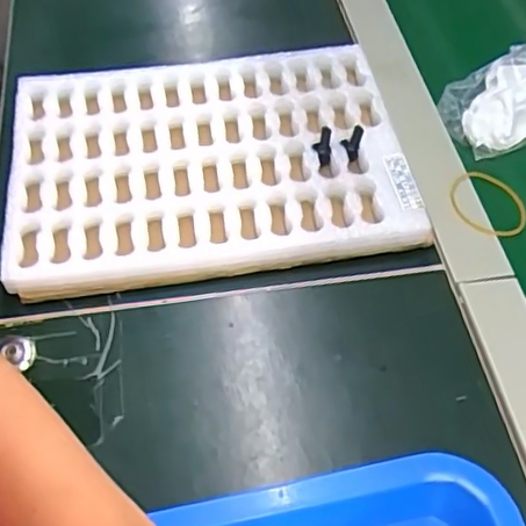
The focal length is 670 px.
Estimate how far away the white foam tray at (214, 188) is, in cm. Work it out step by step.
Edges: (2, 229), (418, 188)
Actual size ~ 29.9 cm
Size in the image = sqrt((418 - 2)**2 + (229 - 188)**2) = 418 px
Depth = focal length * actual size / size in the image = 670 * 29.9 / 418 = 47.9 cm
